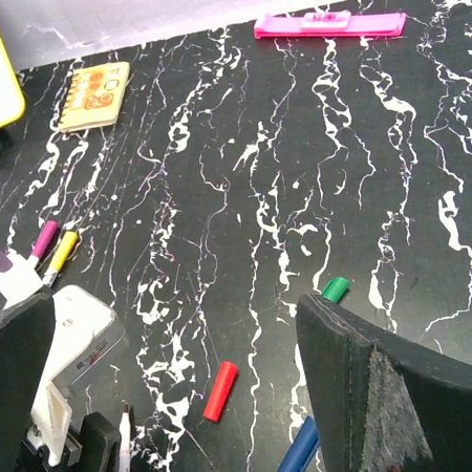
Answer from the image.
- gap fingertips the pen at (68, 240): 29.5 centimeters
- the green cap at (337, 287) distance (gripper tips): 19.4 centimeters
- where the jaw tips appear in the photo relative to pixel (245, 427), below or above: above
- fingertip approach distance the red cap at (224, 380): 3.8 centimeters
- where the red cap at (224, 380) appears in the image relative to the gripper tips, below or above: below
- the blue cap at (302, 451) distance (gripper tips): 17.7 centimeters
